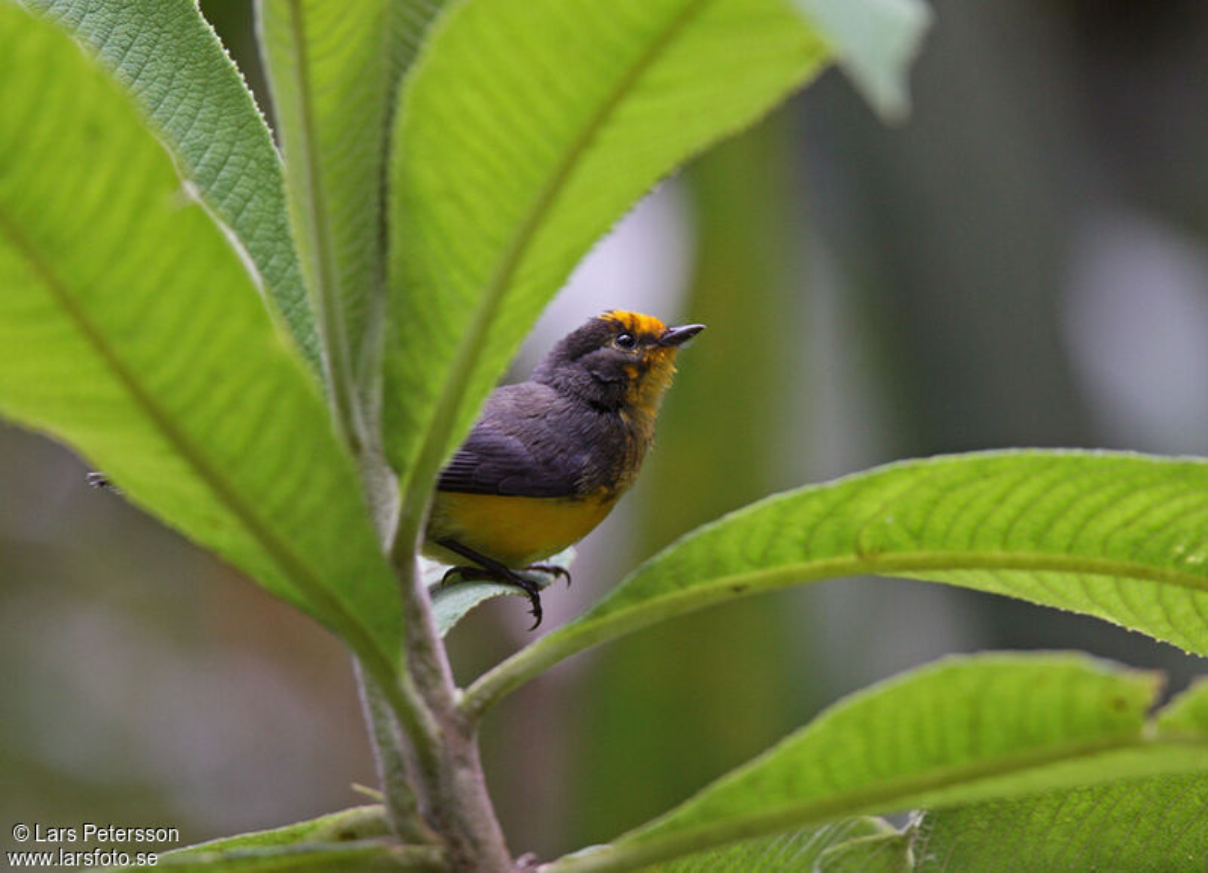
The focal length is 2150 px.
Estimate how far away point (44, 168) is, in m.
0.461
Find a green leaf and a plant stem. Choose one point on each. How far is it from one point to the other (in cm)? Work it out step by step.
Green leaf: at (310, 848), depth ≈ 49.0 cm
Plant stem: at (456, 742), depth ≈ 50.6 cm
Difference in the image plane ≈ 3.9 cm
Depth difference = 50.6 − 49.0 = 1.6 cm
Distance = √(difference in the image plane² + depth difference²) = √(3.9² + 1.6²) = 4.2 cm
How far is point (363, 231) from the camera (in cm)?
51.7
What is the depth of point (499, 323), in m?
0.503
